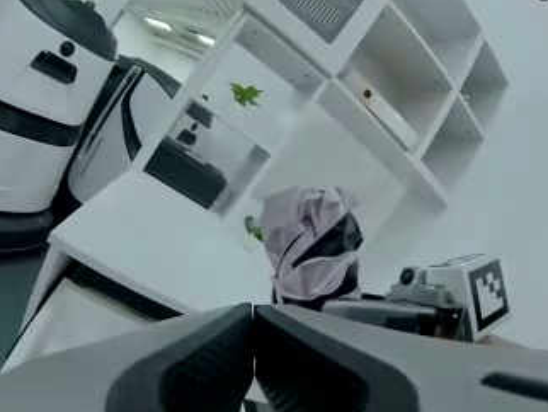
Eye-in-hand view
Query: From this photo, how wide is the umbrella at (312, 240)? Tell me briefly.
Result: roughly 8.4 cm
